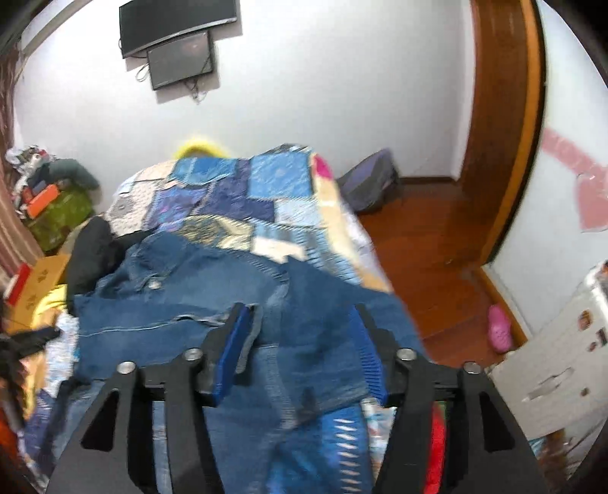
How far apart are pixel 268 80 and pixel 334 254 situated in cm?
126.1

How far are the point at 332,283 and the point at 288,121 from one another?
4.410 ft

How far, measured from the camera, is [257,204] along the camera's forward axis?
662 millimetres

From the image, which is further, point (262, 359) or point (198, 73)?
point (198, 73)

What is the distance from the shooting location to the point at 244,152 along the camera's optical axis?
142.1cm

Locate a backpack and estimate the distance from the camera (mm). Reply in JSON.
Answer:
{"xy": [368, 186], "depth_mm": 1365}

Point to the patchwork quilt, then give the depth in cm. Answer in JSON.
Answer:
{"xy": [243, 198], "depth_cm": 67.4}

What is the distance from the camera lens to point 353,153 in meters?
1.545

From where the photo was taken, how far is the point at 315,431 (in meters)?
0.173

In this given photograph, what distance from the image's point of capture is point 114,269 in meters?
0.402

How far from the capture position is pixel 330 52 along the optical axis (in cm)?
103.1

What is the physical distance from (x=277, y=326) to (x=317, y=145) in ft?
4.811

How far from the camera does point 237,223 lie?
51.8 cm

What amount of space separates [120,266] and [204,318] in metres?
0.306

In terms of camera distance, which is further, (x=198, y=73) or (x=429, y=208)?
(x=429, y=208)

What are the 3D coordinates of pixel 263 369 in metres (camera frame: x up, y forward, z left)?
(-0.119, 0.216, 0.033)

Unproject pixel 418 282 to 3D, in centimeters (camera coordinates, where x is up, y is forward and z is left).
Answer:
(-14.7, 103.8, -60.5)

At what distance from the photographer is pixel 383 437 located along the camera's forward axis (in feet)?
0.526
